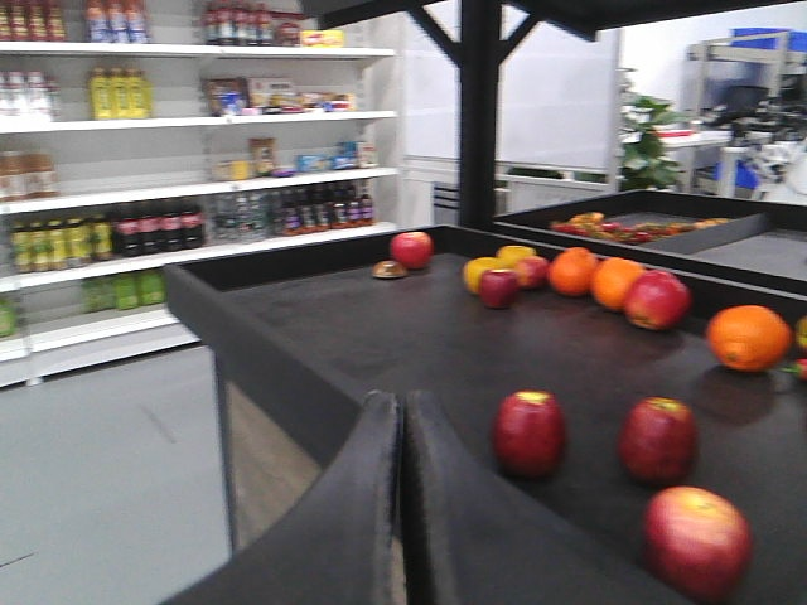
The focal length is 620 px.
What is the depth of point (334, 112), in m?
3.09
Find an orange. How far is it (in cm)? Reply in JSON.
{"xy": [749, 337], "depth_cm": 81.4}
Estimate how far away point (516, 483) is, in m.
0.61
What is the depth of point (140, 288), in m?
2.93
